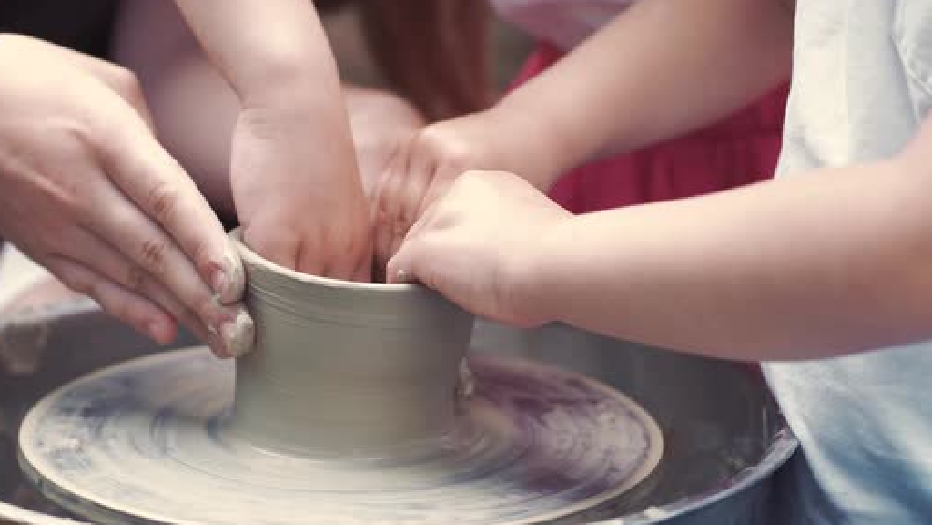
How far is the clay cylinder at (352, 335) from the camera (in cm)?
117.9
